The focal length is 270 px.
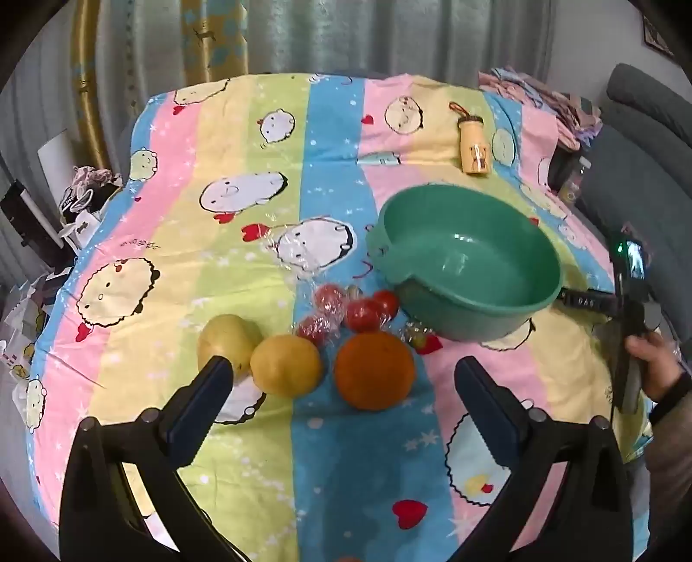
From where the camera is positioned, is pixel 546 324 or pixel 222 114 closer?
pixel 546 324

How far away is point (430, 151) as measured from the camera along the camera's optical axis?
0.55 metres

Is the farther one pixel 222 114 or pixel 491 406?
pixel 222 114

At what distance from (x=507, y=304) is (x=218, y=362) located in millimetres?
300

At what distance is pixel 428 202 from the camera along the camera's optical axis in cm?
31.7

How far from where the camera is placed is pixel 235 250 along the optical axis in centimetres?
32.6

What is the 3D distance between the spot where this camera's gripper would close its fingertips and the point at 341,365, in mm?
67

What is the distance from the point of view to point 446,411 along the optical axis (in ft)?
0.64

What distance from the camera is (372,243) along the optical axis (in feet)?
0.78

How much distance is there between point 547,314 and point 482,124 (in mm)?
454

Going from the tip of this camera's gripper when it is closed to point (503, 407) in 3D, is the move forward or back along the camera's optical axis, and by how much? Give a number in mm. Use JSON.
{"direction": "back", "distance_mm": 62}

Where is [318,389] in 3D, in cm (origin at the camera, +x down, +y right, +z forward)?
(9.1, -2.4, 21.2)

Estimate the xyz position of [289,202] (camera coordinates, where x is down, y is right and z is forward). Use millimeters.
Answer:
(-129, -94, 408)

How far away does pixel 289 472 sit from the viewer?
0.16 m

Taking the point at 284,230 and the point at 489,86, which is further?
the point at 489,86

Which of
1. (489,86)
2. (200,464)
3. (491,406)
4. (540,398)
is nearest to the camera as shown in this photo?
(491,406)

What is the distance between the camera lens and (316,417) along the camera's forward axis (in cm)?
18.9

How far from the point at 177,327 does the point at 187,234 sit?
17.0cm

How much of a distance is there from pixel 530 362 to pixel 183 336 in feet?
1.20

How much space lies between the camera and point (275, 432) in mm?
181

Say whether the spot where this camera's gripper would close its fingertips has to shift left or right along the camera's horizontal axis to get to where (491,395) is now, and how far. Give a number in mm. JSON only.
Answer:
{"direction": "right", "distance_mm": 51}

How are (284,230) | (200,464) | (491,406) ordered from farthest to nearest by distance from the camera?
1. (284,230)
2. (200,464)
3. (491,406)

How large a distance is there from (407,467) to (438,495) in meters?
0.04

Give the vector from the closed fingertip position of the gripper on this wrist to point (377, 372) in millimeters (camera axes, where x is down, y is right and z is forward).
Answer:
(30, 22, 51)

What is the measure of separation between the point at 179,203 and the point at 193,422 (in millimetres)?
472

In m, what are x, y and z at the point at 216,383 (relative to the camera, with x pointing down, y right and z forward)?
(0.040, -0.051, 0.089)

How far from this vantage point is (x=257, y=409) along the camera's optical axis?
0.639 ft
